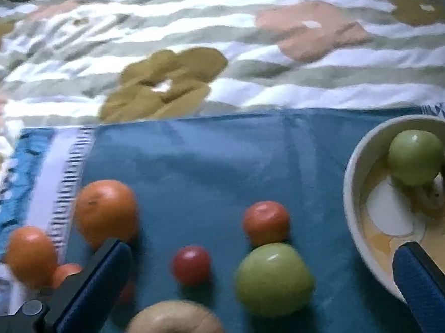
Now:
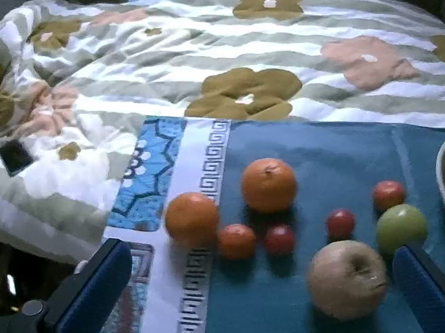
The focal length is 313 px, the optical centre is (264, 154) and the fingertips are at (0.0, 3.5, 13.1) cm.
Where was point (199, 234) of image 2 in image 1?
[37, 275]
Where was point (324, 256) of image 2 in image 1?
[141, 324]
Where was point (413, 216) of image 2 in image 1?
[290, 263]
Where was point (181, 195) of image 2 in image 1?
[17, 232]
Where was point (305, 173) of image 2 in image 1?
[164, 190]
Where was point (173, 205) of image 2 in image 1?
[9, 243]
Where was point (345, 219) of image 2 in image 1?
[196, 262]
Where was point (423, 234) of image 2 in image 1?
[305, 285]
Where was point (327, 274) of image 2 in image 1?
out of view
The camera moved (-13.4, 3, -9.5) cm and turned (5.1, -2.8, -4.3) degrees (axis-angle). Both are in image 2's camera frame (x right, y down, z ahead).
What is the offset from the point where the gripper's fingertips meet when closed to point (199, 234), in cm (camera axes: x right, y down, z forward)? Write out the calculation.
Match in image 1: (37, 275)
Lens distortion: too large to triangulate
Estimated depth ≈ 29.6 cm
Right of the camera ≈ -6.4 cm
Down from the camera ≈ 7.9 cm
From the fingertips = (right, down, depth) - fingertips = (-6.4, 7.9, 29.6) - (0.0, 3.5, 13.1) = (-6.4, 4.4, 16.5) cm
If I closed now, would that point be between the fingertips? no
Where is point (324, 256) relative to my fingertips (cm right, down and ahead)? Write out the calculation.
Match in image 1: (141, 324)
Lens distortion: too large to triangulate
Estimated depth ≈ 25.4 cm
Right of the camera ≈ 5.2 cm
Down from the camera ≈ 8.7 cm
From the fingertips = (right, down, depth) - fingertips = (5.2, 8.7, 25.4) - (0.0, 3.5, 13.1) = (5.2, 5.2, 12.3) cm
If I closed now, would that point be between the fingertips? no
